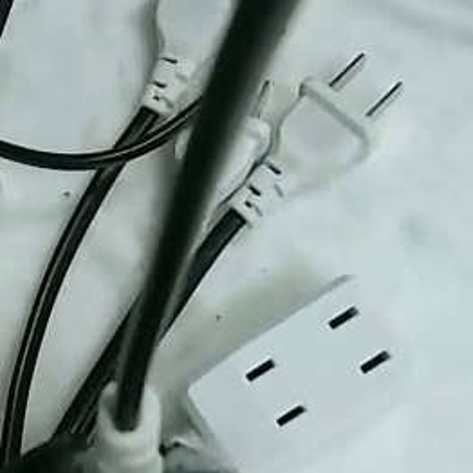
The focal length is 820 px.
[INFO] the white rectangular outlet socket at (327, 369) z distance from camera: 0.177 m
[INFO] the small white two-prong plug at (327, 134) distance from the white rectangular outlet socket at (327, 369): 0.065 m
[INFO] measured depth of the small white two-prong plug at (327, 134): 0.205 m
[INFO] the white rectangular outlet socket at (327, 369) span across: 0.027 m
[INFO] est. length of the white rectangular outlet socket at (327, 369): 0.045 m
